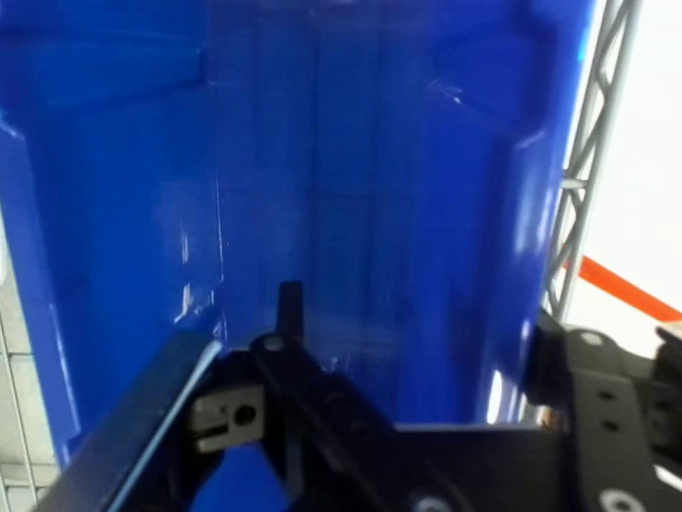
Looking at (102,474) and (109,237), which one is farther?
(109,237)

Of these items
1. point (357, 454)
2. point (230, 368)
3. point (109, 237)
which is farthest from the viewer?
point (109, 237)

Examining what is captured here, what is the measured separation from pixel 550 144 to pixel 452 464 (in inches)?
3.29

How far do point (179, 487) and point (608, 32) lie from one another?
0.951ft

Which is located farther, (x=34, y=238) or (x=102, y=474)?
(x=34, y=238)

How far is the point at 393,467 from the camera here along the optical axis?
78 millimetres

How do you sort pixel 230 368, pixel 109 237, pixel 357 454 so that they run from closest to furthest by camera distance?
pixel 357 454
pixel 230 368
pixel 109 237

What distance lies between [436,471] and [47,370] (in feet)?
0.418

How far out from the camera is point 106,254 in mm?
172

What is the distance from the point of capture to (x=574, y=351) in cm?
13.1

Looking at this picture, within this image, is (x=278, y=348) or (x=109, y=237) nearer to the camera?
(x=278, y=348)

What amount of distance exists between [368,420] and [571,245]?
254mm

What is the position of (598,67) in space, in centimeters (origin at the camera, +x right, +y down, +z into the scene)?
(13.5, -10.0, 28.4)

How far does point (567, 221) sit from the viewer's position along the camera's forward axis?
1.055ft

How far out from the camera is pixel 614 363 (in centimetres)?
12.4

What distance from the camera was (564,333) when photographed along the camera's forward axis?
0.144 metres

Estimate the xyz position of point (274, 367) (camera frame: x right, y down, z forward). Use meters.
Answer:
(-0.014, 0.024, 0.111)

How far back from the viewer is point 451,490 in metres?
0.074

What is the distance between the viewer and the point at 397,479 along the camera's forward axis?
7.6cm

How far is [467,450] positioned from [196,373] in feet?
0.191

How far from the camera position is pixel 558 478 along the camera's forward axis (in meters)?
0.088

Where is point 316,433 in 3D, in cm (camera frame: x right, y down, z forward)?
(-0.4, 3.0, 8.9)

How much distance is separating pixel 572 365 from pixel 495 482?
48 mm
